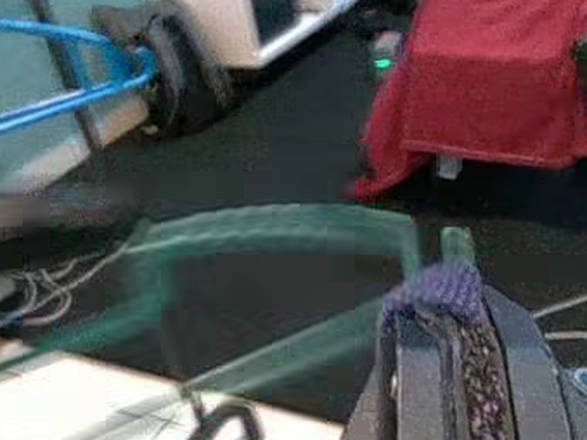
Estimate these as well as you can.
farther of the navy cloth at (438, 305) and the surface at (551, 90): surface at (551, 90)
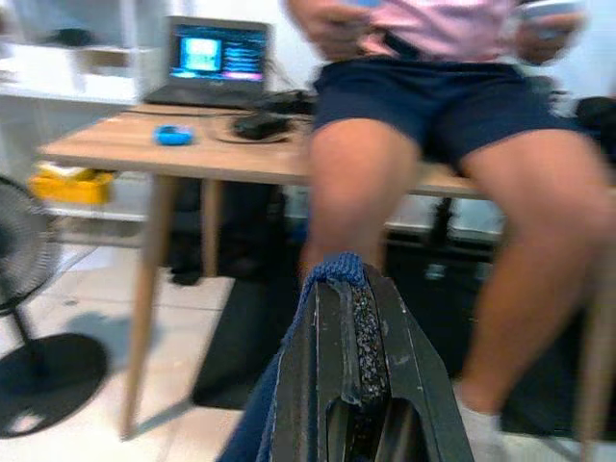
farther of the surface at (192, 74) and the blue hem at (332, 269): surface at (192, 74)
